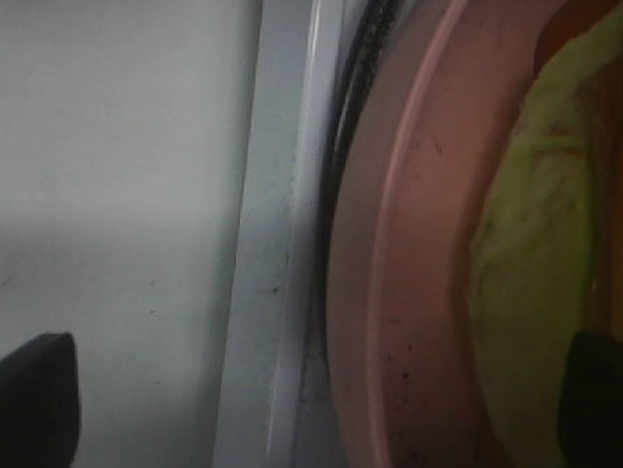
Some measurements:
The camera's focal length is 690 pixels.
The picture puts the point at column 430, row 13 at a depth of 140 mm.
As far as I can tell, the point at column 372, row 153 is 139 mm from the camera.
Looking through the camera, the point at column 208, row 188 is about 209 mm away.
In the real scene, the point at column 500, row 429 and the point at column 167, row 149 are separated by 120 mm, point to point.
In this image, the depth of the point at column 500, row 429 is roughly 184 mm.
Measured from the camera, the point at column 618, row 202 is 173 mm away.
The actual distance between the point at column 208, row 188 and the point at column 430, row 13 is close to 94 mm.
